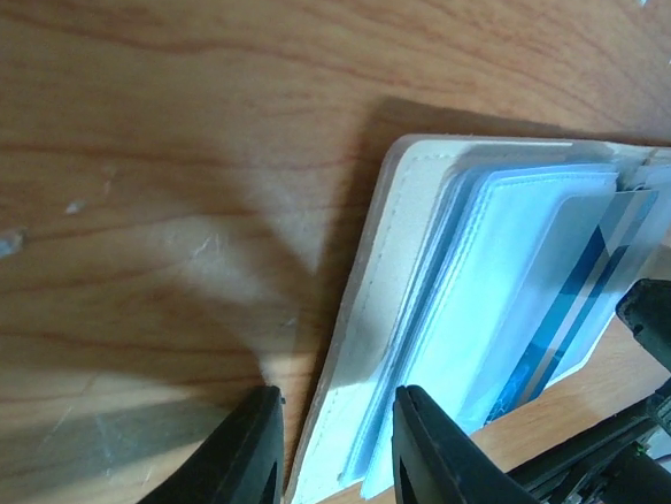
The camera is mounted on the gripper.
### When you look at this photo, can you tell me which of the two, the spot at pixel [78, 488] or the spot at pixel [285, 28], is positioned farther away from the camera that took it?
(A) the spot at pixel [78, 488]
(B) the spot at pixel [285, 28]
A

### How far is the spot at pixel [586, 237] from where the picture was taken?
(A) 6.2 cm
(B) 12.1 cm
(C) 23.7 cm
B

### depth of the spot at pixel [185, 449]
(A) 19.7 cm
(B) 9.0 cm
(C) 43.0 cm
B

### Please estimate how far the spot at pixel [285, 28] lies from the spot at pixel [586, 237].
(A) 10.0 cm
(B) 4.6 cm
A

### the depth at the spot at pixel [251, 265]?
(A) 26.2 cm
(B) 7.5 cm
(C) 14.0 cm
B

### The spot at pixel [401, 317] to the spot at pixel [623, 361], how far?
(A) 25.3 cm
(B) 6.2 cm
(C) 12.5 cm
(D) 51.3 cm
A

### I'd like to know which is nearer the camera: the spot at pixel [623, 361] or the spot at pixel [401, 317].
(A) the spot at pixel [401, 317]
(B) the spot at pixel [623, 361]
A

